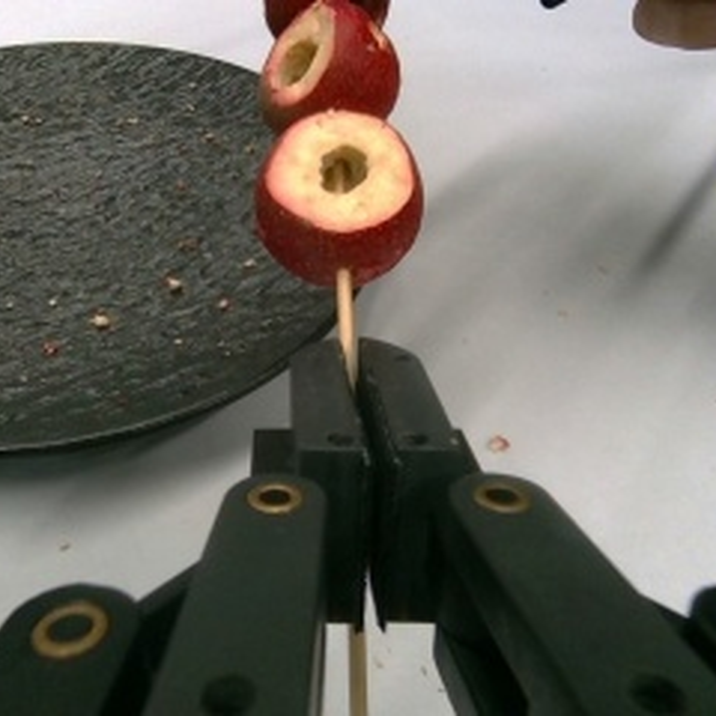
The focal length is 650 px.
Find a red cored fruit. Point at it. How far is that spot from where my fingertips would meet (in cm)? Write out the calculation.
Where the fingertips would meet: pixel (339, 401), depth ≈ 11.4 cm
Red cored fruit: pixel (338, 183), depth ≈ 9.9 cm
Ahead = object depth − fingertip depth = 9.9 − 11.4 = -1.5 cm
Right of the fingertips ≈ -0.1 cm
Down from the fingertips ≈ -3.4 cm
Total distance = √(ahead² + right² + down²) = √((-1.5)² + (-0.1)² + (-3.4)²) = 3.7 cm
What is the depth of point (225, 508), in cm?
6.9
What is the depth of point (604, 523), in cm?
16.8
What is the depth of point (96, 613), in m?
0.059
